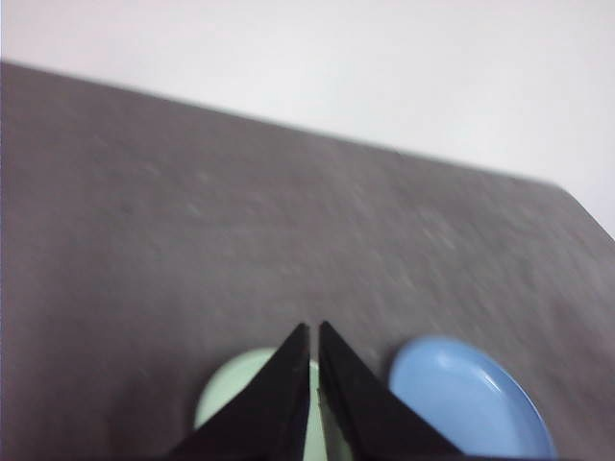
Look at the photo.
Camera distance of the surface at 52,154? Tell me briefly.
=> Roughly 523 mm.
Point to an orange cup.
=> I can't tell, because I don't see any orange cup.
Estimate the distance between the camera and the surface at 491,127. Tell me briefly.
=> The surface at 491,127 sits about 939 mm away.
